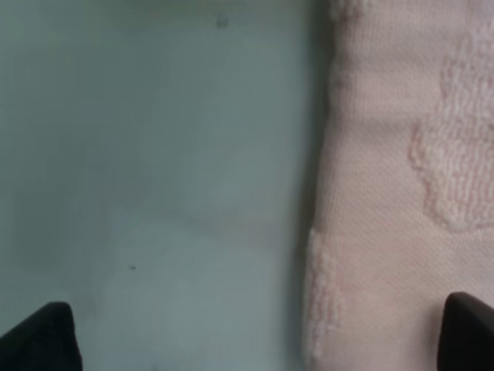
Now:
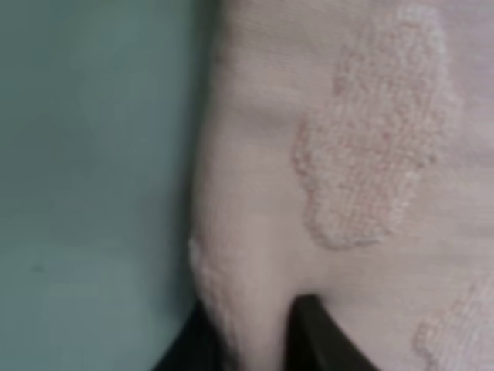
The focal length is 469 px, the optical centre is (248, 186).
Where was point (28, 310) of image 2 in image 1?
[167, 295]
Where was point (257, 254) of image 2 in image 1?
[378, 236]
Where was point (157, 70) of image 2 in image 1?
[289, 80]
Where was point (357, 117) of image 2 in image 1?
[465, 111]
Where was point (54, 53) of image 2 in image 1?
[204, 70]
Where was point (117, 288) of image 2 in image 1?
[246, 273]
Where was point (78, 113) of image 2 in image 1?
[221, 120]
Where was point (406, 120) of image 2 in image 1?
out of view
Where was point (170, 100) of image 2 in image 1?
[299, 105]
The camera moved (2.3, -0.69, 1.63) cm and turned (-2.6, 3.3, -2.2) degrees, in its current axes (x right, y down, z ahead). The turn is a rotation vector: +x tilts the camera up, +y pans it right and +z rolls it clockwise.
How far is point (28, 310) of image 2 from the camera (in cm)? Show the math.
Same point in image 1: (167, 295)
Lens distortion: small
Corrected for the turn = (167, 295) rotated by (2.6, -3.3, 2.2) degrees = (136, 270)
Parallax in x = 136 - 28 = 108 px
Pixels from centre = 136 - 248 = -112 px
Depth = (focal length * move right - pixels from centre * move ahead) / parallax = (469 * 2.3 - (-112) * 1.63) / 108 = (1078.7 - (-182.56)) / 108 = 1261.26 / 108 = 11.7 cm
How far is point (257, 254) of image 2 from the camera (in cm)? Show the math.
Same point in image 1: (378, 236)
Lens distortion: small
Corrected for the turn = (378, 236) rotated by (2.6, -3.3, 2.2) degrees = (347, 218)
Parallax in x = 347 - 257 = 90 px
Pixels from centre = 347 - 248 = 99 px
Depth = (focal length * move right - pixels from centre * move ahead) / parallax = (469 * 2.3 - 99 * 1.63) / 90 = (1078.7 - 161.37) / 90 = 917.33 / 90 = 10.2 cm
